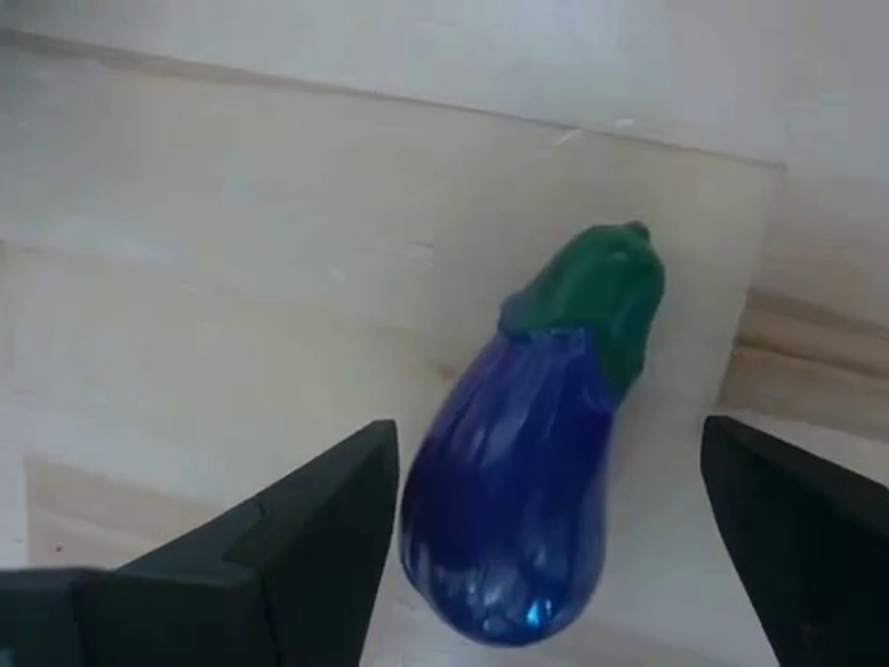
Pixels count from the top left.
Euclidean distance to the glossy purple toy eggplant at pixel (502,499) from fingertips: 0.8 in
